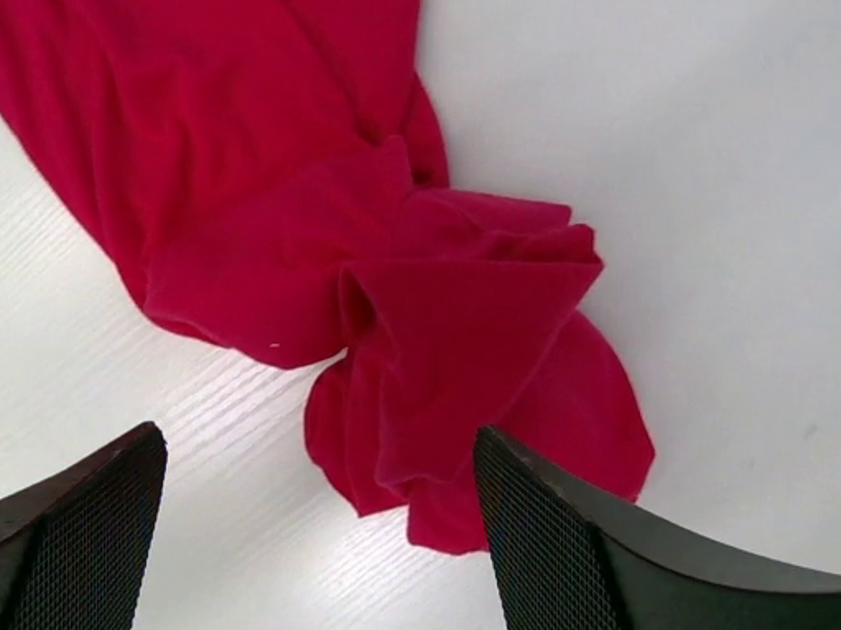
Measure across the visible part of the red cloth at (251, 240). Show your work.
True size ≈ 14.8 cm
Edges: (147, 313), (433, 116)
Apparent size = √((433 − 147)² + (313 − 116)²) = 347 px
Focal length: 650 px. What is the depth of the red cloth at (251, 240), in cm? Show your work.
Distance = focal length × true size ÷ apparent size = 650 × 14.8 ÷ 347 = 27.7 cm
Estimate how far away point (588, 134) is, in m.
0.276
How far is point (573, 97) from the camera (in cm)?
27.6
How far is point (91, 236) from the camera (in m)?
0.304
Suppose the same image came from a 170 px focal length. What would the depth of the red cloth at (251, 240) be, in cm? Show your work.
Distance = focal length × true size ÷ apparent size = 170 × 14.8 ÷ 347 = 7.3 cm
